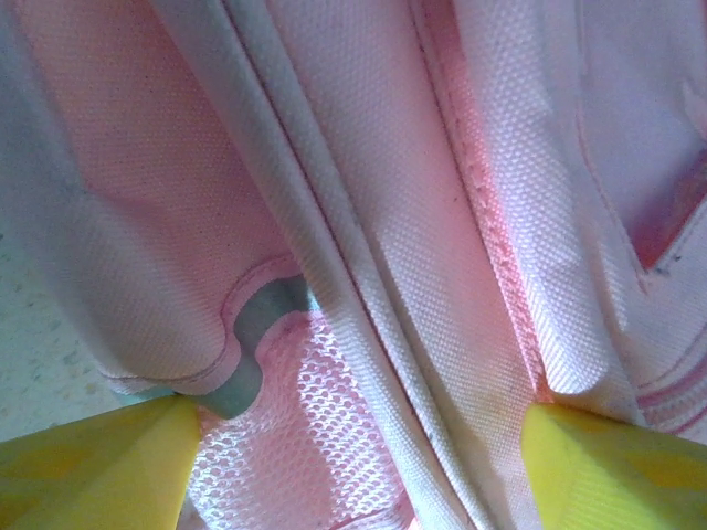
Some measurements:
how far between the grey trim strip at (260,315) and pixel (429,183)
[1] 19 mm
[2] 13 mm
[3] 29 mm
[4] 45 mm
=> 4
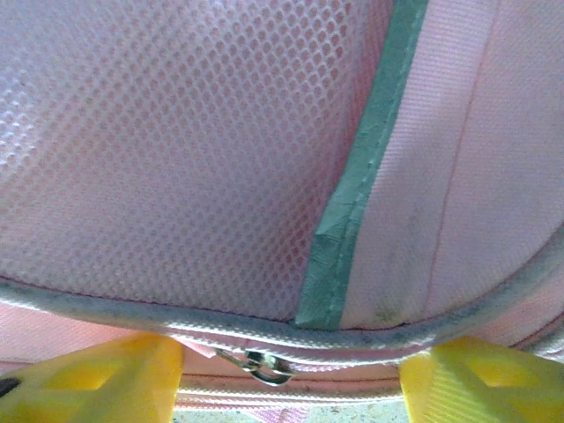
how far between the backpack at (176,132) and the grey-green trim strip at (361,176)
[1] 11 mm
[2] 35 mm
[3] 6 mm
[4] 20 mm
=> 2
